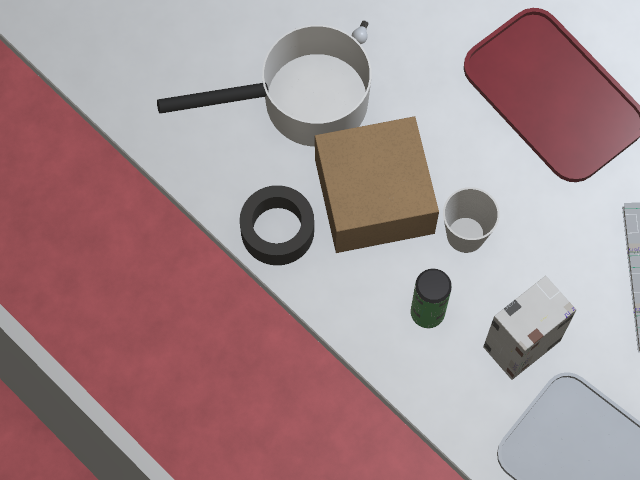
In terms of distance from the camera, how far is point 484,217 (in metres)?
2.40

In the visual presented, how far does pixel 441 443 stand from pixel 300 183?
46.7cm

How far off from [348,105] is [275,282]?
0.32 meters

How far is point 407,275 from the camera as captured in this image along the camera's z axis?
7.889ft

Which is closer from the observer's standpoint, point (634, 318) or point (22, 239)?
point (634, 318)

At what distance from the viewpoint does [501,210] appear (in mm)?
2441

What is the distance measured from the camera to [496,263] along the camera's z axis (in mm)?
2411

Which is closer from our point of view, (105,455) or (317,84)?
(105,455)

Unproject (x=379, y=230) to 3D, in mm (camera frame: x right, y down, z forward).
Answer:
(90, -14, 2360)

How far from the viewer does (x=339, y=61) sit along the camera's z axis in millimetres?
2525

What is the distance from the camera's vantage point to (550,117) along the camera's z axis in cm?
249.2

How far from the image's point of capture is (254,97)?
241.1cm

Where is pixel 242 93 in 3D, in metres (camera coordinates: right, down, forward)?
(-0.119, -0.225, 2.400)

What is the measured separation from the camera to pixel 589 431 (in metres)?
2.32

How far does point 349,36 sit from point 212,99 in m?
0.24

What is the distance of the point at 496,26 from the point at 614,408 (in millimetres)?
658
